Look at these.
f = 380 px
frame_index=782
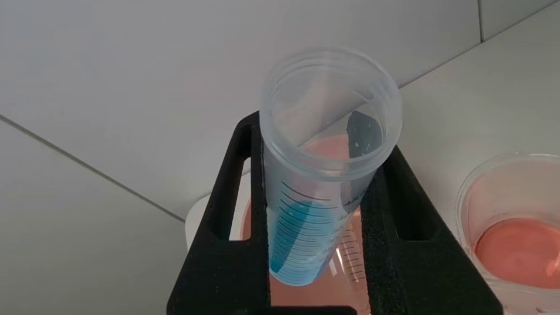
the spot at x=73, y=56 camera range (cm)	28.1
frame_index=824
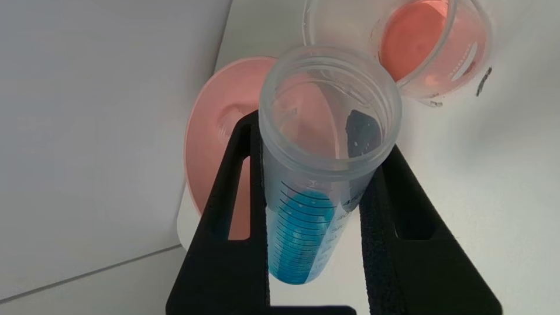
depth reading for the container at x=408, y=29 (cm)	27.6
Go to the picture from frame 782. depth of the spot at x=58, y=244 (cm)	45.5
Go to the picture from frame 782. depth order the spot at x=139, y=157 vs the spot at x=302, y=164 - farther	spot at x=139, y=157
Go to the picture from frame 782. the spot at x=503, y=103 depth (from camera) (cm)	35.4
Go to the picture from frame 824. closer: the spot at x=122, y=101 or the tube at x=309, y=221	tube at x=309, y=221
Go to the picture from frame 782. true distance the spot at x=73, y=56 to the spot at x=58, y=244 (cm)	27.4
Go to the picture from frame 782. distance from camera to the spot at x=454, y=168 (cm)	34.7
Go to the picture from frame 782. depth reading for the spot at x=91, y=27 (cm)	26.8
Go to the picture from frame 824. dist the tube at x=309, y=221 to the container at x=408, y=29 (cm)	22.0
